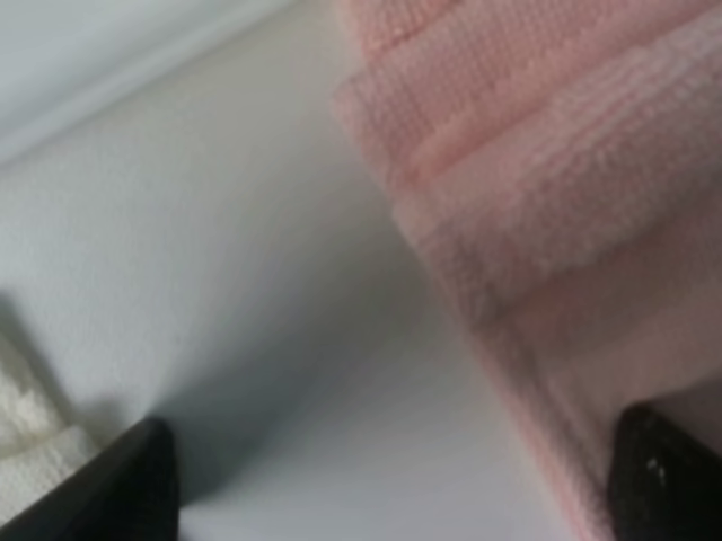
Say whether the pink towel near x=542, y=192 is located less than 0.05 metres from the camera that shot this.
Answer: nope
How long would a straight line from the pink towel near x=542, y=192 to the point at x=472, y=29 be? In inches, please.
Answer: I'd say 1.0 inches.
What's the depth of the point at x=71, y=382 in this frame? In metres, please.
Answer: I'd say 0.111 metres.
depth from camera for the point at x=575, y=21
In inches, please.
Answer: Depth: 3.8 inches.
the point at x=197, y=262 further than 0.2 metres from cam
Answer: nope
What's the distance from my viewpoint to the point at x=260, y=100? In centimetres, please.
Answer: 10.1 centimetres, roughly.
